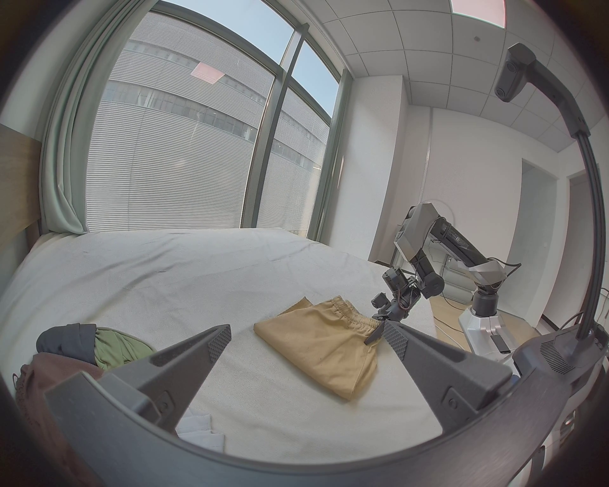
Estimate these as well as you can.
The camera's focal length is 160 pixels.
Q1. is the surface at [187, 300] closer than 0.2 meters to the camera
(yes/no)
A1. no

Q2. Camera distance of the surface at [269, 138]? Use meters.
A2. 1.337

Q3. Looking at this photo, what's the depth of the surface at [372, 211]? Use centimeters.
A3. 200.7

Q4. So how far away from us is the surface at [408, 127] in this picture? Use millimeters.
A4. 2113

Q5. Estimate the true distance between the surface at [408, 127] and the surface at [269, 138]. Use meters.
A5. 2.425

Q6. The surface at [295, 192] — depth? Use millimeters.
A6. 1978

